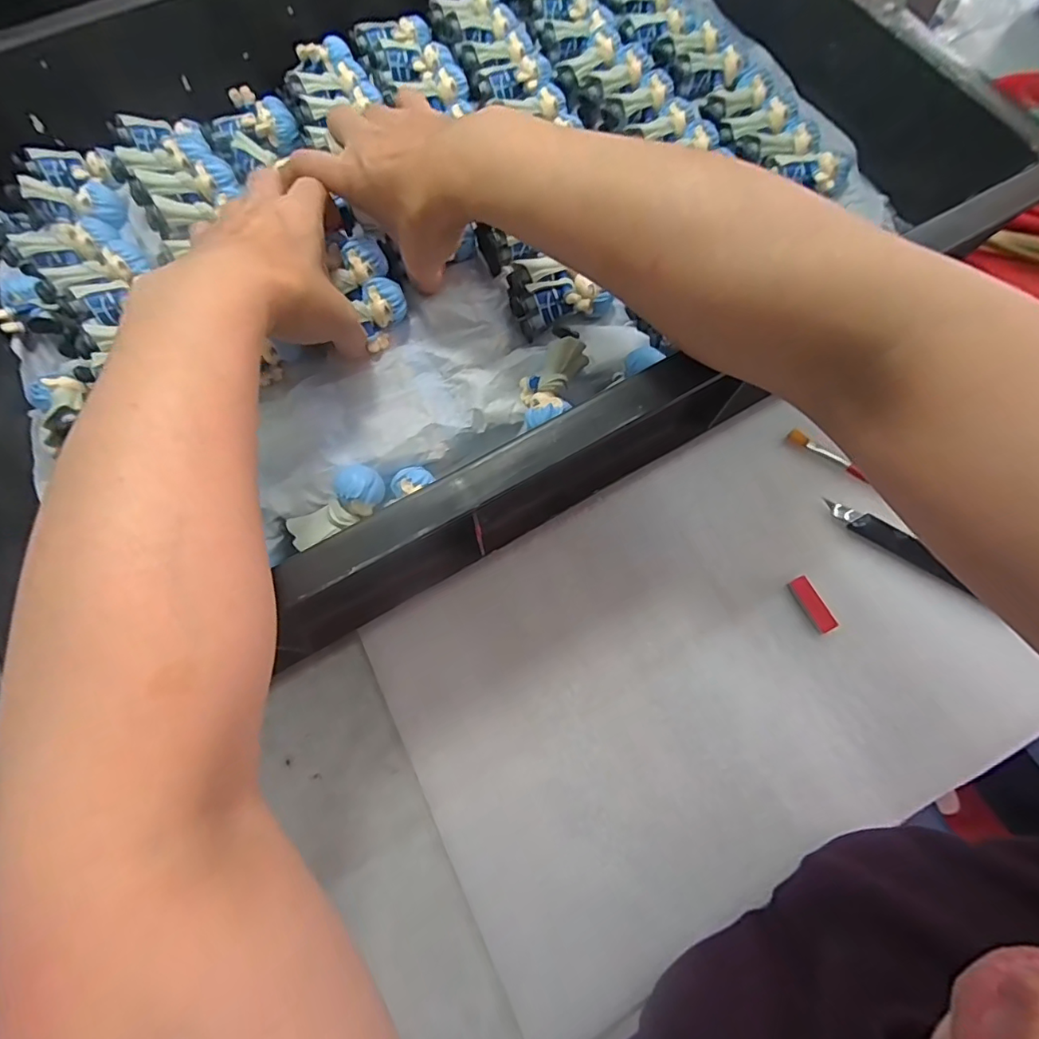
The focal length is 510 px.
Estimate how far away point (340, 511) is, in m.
0.271
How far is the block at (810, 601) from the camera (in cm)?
33.3
